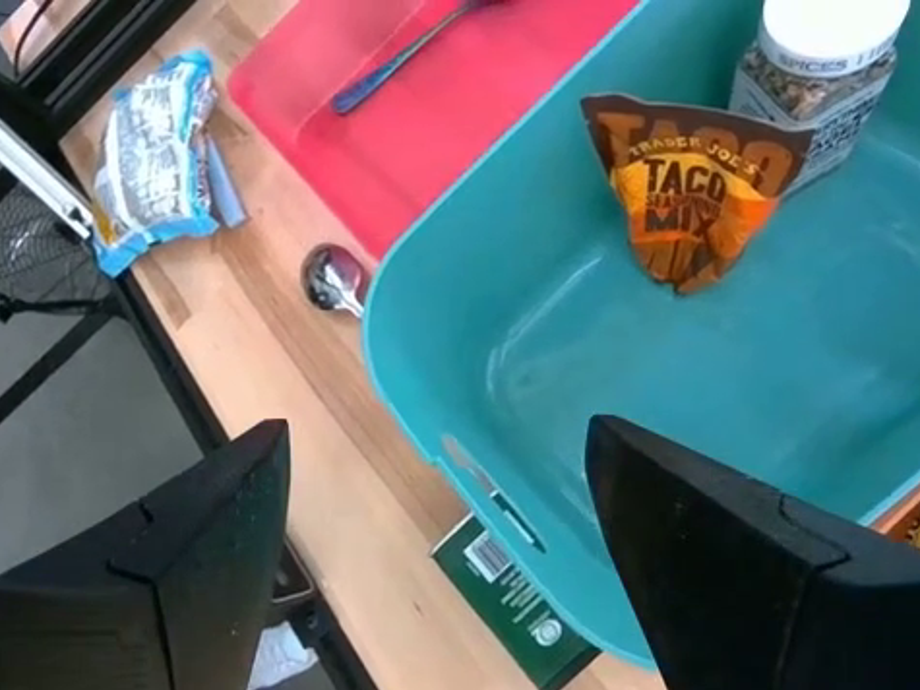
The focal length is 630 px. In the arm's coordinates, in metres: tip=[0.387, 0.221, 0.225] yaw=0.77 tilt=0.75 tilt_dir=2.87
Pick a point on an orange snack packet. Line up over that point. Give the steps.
Orange snack packet: at (702, 163)
Where the gripper would land: (612, 495)
Offset right in the image ≈ 0.053 m
Offset up in the image ≈ 0.121 m
Image right, in the arm's axes = (cos(yaw), sin(yaw)) = (cos(0.77), sin(0.77)) = (0.718, 0.696)
Image up, in the arm's axes = (-sin(yaw), cos(yaw)) = (-0.696, 0.718)
Move = offset right × image right + offset up × image up = 0.053 × (0.718, 0.696) + 0.121 × (-0.696, 0.718) = (-0.046, 0.124) m
New position = tip + move = (0.387, 0.221) + (-0.046, 0.124) = (0.341, 0.345) m
Distance to move = √((-0.046)² + 0.124²) = 0.132 m
Lined up to begin with (within 0.02 m)? 0.132 ≥ 0.02, so no
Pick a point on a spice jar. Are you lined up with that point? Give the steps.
Spice jar: at (814, 68)
Where the gripper would land: (612, 495)
Offset right in the image ≈ 0.095 m
Offset up in the image ≈ 0.148 m
Image right, in the arm's axes = (cos(yaw), sin(yaw)) = (cos(0.77), sin(0.77)) = (0.718, 0.696)
Image up, in the arm's axes = (-sin(yaw), cos(yaw)) = (-0.696, 0.718)
Move = offset right × image right + offset up × image up = 0.095 × (0.718, 0.696) + 0.148 × (-0.696, 0.718) = (-0.035, 0.172) m
New position = tip + move = (0.387, 0.221) + (-0.035, 0.172) = (0.352, 0.393) m
Distance to move = √((-0.035)² + 0.172²) = 0.176 m
Lined up (within 0.02 m)? 0.176 ≥ 0.02, so no
